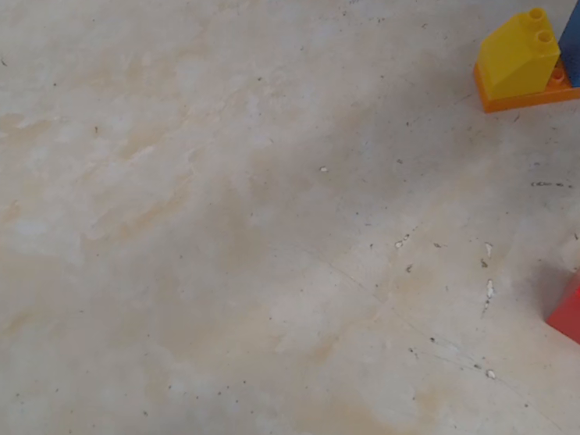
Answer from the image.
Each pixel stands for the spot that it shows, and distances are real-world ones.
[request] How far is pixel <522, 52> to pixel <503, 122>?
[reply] 0.040 meters
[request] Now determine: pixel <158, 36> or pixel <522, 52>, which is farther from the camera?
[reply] Pixel <158, 36>
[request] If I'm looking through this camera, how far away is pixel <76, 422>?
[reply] 0.260 meters
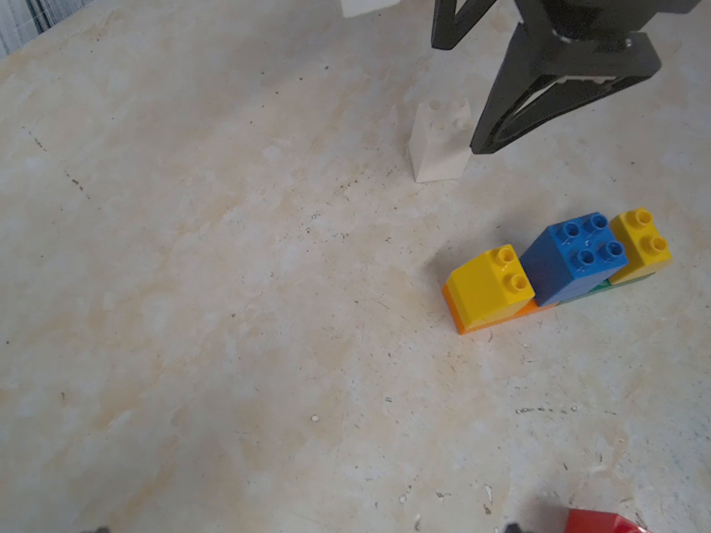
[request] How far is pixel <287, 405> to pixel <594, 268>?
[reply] 0.181 meters
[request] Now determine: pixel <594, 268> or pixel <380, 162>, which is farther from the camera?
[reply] Pixel <380, 162>
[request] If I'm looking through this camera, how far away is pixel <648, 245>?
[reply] 0.262 meters
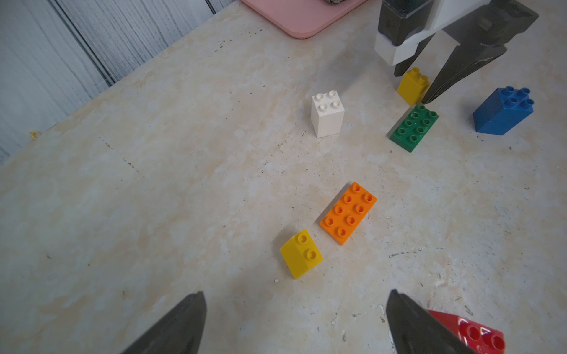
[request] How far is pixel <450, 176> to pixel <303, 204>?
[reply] 0.176 meters
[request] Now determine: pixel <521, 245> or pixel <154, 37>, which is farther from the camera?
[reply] Pixel <154, 37>
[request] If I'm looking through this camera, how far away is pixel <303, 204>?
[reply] 0.227 meters
